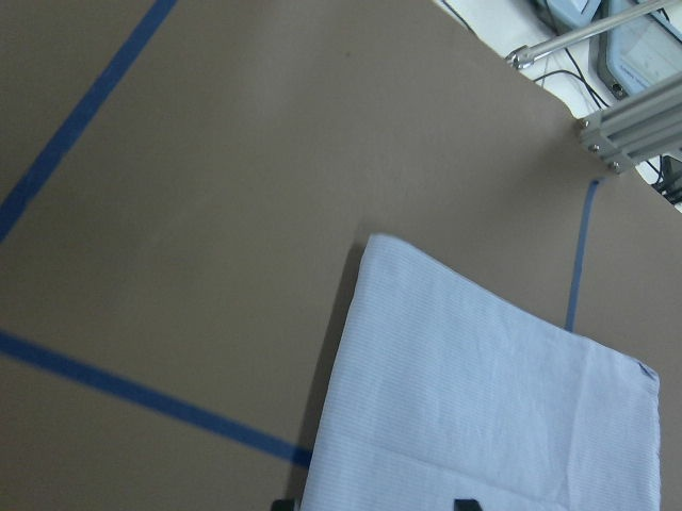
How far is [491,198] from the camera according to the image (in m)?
0.409

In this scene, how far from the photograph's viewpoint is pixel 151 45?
0.935ft

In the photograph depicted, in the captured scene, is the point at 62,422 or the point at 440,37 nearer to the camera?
the point at 62,422

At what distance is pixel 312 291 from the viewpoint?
0.311m

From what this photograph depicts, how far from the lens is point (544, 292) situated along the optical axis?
0.420 m

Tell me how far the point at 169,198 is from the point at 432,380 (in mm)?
206

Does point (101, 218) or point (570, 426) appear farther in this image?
point (570, 426)

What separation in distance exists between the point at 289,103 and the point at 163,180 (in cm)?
10.0

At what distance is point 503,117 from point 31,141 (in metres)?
0.358

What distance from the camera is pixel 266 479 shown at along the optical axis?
0.904ft

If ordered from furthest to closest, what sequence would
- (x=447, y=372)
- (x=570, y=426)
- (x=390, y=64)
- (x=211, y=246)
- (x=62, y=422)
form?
(x=570, y=426), (x=390, y=64), (x=447, y=372), (x=211, y=246), (x=62, y=422)

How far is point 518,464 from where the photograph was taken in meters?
0.368

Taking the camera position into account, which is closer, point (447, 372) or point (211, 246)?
point (211, 246)

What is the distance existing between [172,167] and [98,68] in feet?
0.210

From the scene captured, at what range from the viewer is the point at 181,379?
0.859ft

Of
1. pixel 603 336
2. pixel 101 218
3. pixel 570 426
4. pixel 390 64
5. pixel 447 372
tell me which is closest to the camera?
pixel 101 218

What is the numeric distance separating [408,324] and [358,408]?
0.067m

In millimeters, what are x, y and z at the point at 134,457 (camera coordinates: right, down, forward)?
(-102, 98, 244)

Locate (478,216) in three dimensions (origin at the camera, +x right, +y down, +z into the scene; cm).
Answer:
(11.0, -3.4, 39.7)

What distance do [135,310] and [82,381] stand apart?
0.041 m

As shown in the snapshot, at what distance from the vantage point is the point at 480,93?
425 mm

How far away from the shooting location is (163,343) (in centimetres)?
26.0

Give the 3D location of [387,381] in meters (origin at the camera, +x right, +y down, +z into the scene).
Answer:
(0.030, 0.081, 0.324)
